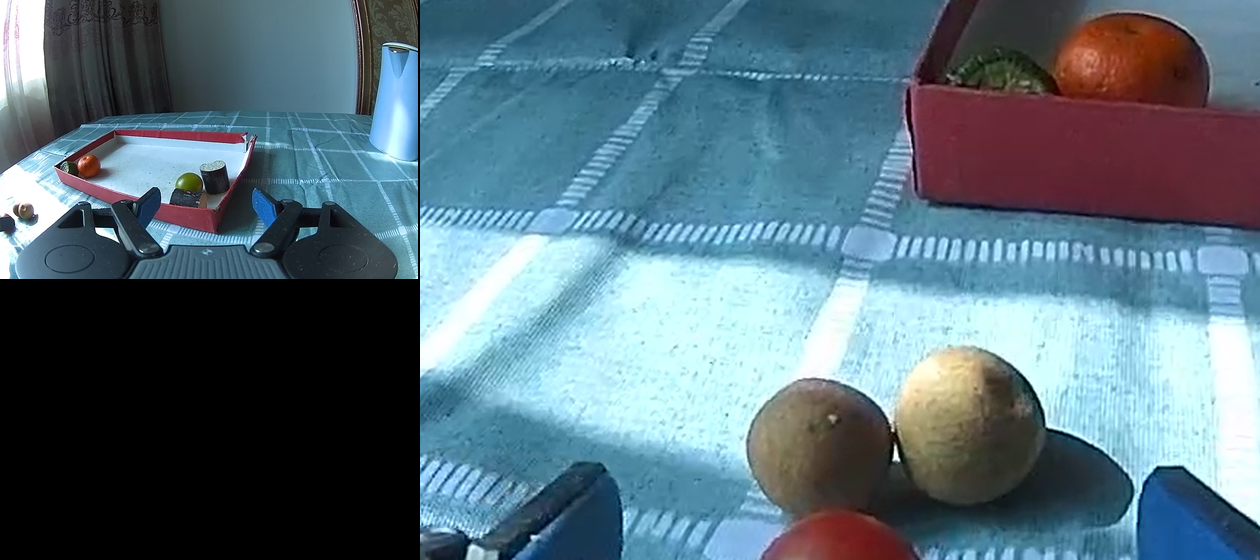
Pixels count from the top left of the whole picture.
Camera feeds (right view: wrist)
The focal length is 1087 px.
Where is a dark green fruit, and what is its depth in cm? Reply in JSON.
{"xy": [1002, 70], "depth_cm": 28.4}
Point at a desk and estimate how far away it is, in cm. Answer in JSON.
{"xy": [475, 228], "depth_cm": 29.4}
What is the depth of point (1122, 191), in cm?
27.3
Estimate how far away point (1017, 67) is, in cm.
28.3
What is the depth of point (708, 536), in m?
0.188
